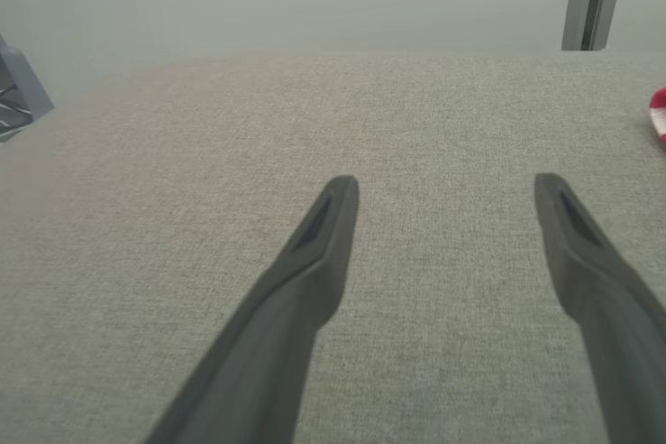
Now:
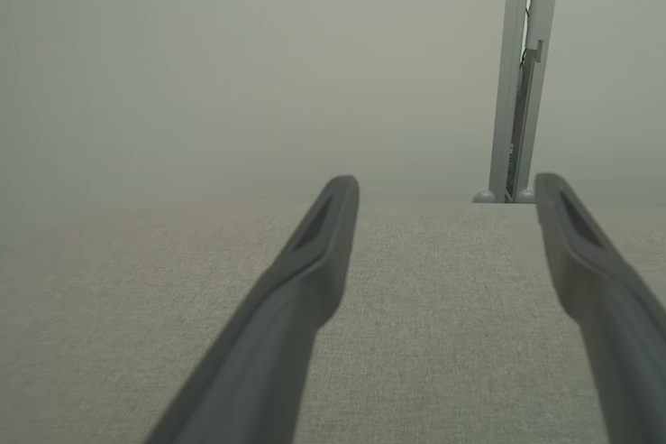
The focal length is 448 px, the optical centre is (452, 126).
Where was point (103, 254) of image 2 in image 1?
[160, 94]
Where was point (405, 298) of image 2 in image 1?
[499, 130]
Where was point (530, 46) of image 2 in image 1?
out of view
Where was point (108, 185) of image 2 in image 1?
[165, 48]
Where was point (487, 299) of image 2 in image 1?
[597, 132]
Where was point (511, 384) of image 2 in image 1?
[644, 220]
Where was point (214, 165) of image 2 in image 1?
[267, 23]
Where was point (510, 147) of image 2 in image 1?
out of view
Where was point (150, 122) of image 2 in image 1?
out of view
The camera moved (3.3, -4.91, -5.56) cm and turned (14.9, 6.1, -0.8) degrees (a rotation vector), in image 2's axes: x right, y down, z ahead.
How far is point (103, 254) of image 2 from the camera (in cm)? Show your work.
Same point in image 1: (160, 94)
Lens distortion: too large to triangulate
Estimated depth ≈ 36.3 cm
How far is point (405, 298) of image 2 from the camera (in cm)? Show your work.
Same point in image 1: (499, 130)
Lens distortion: small
Without the rotation = (499, 130) rotated by (-14.9, -6.1, 0.8) degrees = (451, 250)
Shift in y = 250 - 298 = -48 px
Pixels from centre = 250 - 126 = 124 px
Depth = (focal length * move down - pixels from centre * move ahead) / shift = (448 * (-4.91) - 124 * (-5.56)) / (-48) = (-2199.68 - (-689.44)) / (-48) = -1510.24 / (-48) = 31.5 cm
